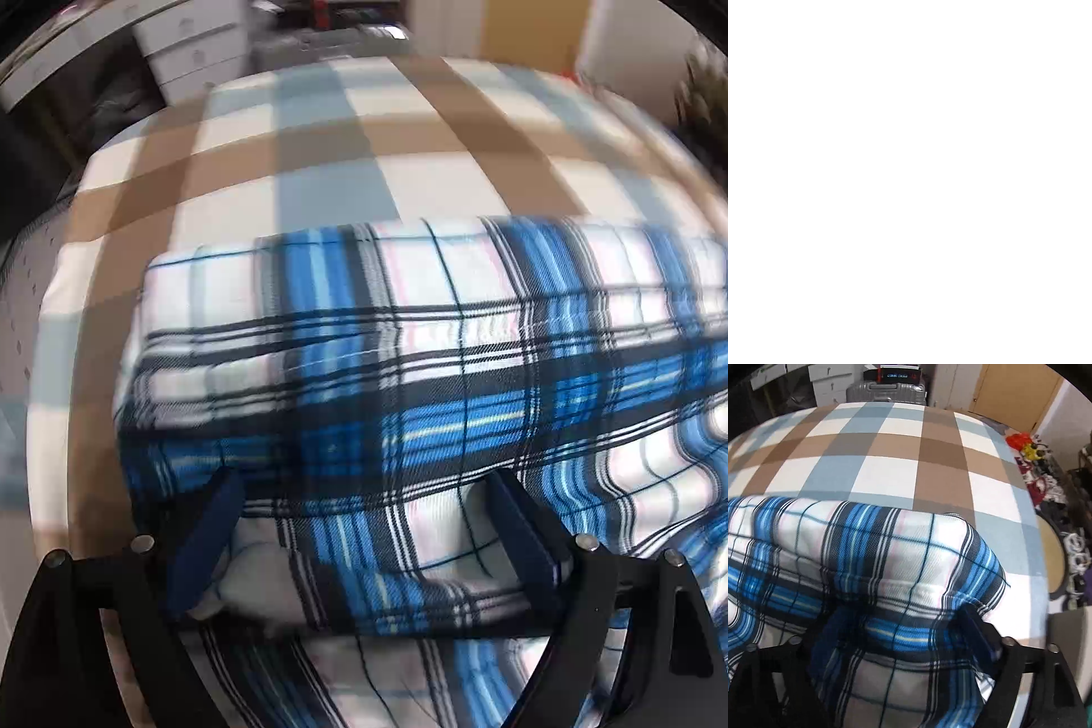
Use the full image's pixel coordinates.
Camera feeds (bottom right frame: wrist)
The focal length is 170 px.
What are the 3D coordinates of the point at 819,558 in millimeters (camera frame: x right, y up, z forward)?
(-60, -7, 103)

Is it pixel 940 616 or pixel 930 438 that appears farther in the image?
pixel 930 438

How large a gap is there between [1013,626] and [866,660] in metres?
0.138

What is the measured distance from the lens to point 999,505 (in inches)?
7.85

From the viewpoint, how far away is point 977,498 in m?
0.196

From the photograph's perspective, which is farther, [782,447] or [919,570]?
[782,447]

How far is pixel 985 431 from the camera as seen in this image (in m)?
0.293

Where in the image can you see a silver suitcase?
(885, 390)

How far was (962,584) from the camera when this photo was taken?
0.100 m

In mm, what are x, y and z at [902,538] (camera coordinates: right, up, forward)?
(-4, 4, 97)

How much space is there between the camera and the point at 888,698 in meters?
0.077

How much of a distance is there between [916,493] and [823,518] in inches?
4.37

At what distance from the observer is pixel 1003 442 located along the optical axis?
0.285 metres

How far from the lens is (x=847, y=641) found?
0.305ft

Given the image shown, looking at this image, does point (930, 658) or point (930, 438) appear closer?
point (930, 658)

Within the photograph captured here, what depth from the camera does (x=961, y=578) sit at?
0.099m

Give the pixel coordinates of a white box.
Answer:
(1067, 644)

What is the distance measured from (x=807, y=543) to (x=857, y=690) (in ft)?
0.337

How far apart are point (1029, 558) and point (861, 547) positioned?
0.191m
